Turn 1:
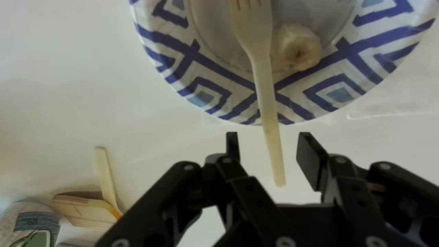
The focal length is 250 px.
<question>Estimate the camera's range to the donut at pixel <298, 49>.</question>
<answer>Approx. 0.152 m</answer>
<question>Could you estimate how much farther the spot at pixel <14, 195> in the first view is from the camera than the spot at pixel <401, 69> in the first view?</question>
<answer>Approx. 0.087 m</answer>
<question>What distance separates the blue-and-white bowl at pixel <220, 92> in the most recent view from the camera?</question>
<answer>Approx. 0.162 m</answer>
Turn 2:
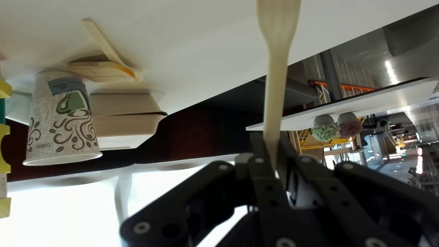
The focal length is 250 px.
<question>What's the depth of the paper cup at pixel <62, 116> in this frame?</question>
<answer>Approx. 0.314 m</answer>
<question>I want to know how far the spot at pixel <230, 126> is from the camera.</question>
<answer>Approx. 1.806 m</answer>
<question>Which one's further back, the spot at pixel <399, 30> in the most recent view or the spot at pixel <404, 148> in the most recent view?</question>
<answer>The spot at pixel <404, 148> in the most recent view</answer>
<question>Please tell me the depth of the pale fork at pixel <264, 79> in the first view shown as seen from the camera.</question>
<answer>Approx. 0.159 m</answer>
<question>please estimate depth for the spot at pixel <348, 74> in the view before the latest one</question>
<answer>Approx. 0.153 m</answer>
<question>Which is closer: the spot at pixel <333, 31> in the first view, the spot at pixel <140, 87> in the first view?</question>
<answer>The spot at pixel <333, 31> in the first view</answer>
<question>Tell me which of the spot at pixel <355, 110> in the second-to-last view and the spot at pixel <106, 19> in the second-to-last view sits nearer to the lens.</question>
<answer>The spot at pixel <106, 19> in the second-to-last view</answer>
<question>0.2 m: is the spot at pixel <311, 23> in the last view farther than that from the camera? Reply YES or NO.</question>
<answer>YES</answer>
